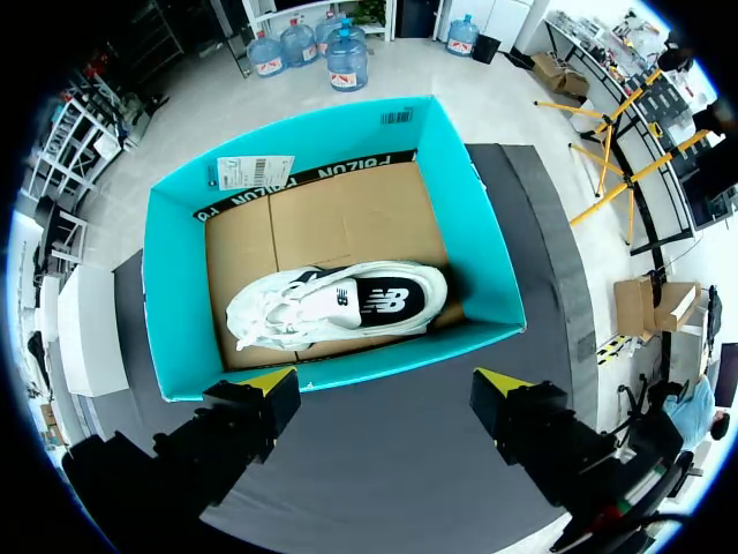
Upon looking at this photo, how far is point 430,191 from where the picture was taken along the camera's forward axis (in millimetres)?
345

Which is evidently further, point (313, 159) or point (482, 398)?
point (313, 159)

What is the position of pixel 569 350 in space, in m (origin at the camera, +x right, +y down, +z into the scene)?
(0.343, 0.124, 0.349)

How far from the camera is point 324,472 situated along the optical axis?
0.30 meters

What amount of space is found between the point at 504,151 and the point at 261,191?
1.505 feet

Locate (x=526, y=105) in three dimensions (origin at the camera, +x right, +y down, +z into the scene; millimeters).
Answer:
(1169, -1491, 1358)

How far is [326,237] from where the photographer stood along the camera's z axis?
1.152 ft

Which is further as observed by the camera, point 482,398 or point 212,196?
point 212,196

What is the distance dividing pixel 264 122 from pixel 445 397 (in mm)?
1828

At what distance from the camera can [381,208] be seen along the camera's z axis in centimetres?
35.8

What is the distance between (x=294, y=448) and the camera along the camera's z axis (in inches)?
12.18

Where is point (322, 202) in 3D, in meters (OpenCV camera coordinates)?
(-0.101, -0.128, 0.357)

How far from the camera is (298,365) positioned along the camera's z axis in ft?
0.98

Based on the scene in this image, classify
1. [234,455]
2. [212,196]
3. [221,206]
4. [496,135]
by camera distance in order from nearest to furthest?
[234,455]
[212,196]
[221,206]
[496,135]

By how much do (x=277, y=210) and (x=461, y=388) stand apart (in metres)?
0.40

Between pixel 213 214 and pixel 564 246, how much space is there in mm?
652

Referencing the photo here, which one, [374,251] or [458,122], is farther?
[458,122]

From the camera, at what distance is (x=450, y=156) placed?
246mm

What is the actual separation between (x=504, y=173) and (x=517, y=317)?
1.046 ft

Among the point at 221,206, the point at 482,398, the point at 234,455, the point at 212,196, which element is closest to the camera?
the point at 234,455

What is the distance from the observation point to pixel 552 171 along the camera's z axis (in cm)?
126.7

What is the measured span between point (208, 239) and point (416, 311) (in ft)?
1.22

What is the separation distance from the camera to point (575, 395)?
338 mm
